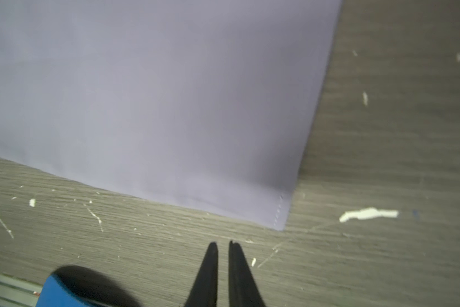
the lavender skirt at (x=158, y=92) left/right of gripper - left
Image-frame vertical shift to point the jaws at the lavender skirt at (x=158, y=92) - up
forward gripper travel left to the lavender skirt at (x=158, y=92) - 6.9 cm
